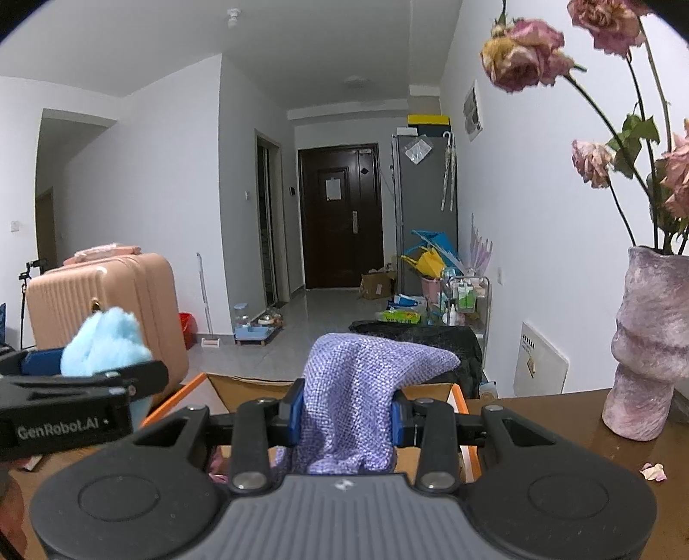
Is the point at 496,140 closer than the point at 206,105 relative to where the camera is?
Yes

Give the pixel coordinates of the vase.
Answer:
(646, 344)

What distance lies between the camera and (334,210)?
176.62 inches

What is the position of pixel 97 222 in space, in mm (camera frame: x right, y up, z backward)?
(-2690, 959, -2618)

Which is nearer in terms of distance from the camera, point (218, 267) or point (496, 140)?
point (496, 140)

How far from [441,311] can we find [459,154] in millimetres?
1346

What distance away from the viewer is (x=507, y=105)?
112.0 centimetres

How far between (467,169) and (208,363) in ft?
8.303

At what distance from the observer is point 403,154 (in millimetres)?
2539

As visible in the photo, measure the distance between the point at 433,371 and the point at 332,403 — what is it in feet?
0.167

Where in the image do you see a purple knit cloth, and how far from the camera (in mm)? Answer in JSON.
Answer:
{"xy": [357, 387], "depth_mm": 121}

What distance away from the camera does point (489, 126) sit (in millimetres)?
1444

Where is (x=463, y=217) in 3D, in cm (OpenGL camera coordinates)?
(95.4, 75.2, -238.6)

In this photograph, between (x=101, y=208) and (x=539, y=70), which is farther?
(x=101, y=208)

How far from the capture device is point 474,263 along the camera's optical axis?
82.28 inches

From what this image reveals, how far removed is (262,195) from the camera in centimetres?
342.4

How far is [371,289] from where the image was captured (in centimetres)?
409.7

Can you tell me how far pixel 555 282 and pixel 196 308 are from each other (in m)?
2.756

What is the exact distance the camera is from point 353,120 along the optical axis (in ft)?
13.086

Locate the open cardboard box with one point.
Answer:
[430, 390]
